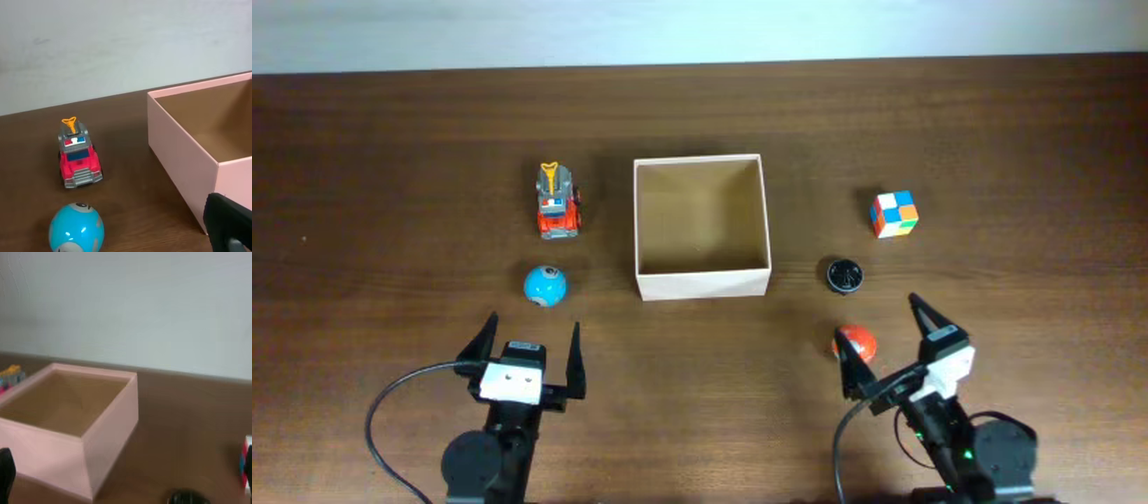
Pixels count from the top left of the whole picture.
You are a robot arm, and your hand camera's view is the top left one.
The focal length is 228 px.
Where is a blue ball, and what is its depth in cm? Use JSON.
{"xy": [75, 227], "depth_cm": 22.6}
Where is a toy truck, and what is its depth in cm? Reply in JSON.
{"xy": [77, 160], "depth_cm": 33.6}
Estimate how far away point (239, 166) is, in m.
0.207
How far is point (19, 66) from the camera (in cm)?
57.1
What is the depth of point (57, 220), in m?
0.238
